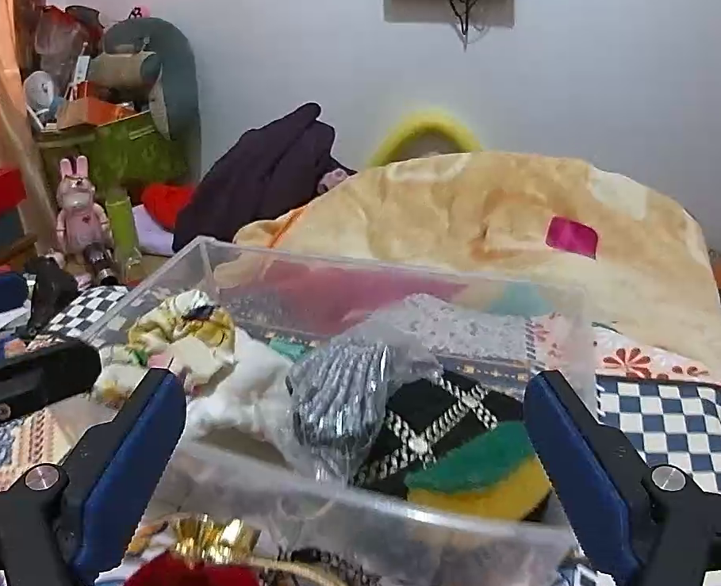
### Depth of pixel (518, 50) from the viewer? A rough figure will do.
133 centimeters

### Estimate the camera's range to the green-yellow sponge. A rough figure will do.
17 centimeters

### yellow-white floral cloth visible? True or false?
true

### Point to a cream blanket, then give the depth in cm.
(485, 210), 78 centimeters

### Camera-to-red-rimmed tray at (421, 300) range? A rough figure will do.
No red-rimmed tray in view, so I can't say.

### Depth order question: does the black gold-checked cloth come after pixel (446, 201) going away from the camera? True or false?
false

